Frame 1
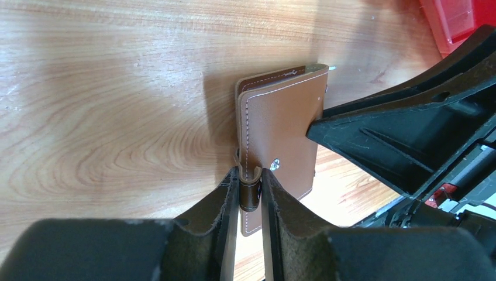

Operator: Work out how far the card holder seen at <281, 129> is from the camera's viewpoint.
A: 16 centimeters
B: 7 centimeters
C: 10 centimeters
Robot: A: 16 centimeters
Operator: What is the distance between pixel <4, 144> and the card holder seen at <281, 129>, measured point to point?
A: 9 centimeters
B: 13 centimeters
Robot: B: 13 centimeters
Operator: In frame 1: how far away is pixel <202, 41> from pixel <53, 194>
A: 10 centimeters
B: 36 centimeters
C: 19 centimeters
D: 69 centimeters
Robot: A: 10 centimeters
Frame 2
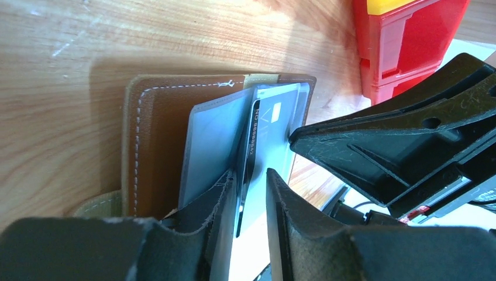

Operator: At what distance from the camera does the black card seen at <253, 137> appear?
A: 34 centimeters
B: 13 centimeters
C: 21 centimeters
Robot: B: 13 centimeters
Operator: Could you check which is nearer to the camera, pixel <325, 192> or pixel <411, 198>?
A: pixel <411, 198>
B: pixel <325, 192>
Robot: A: pixel <411, 198>
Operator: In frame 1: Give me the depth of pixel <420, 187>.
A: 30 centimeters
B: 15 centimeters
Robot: B: 15 centimeters
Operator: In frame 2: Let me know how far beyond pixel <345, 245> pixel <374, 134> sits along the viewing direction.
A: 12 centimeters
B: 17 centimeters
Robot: A: 12 centimeters
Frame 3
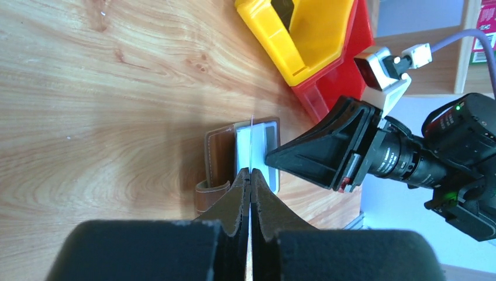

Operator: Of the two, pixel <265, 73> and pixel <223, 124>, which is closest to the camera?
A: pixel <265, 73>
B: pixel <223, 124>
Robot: B: pixel <223, 124>
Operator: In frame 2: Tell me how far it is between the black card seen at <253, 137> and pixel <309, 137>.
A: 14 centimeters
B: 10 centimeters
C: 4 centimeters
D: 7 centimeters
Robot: C: 4 centimeters
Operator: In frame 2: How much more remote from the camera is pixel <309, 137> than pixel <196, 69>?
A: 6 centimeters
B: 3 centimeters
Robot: A: 6 centimeters
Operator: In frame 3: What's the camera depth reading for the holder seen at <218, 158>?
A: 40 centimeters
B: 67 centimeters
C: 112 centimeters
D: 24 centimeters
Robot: D: 24 centimeters
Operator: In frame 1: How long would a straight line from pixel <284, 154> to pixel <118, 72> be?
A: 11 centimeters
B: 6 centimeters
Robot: A: 11 centimeters
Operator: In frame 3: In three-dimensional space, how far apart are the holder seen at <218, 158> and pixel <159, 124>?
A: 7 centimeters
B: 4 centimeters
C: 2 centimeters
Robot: A: 7 centimeters
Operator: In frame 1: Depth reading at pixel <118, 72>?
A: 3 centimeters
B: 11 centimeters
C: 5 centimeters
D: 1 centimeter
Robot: B: 11 centimeters
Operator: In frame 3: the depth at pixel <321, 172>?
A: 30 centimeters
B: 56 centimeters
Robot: A: 30 centimeters
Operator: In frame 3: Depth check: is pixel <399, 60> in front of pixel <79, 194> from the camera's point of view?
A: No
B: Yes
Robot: A: No
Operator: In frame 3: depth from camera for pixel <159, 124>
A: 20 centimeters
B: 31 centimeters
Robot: A: 20 centimeters
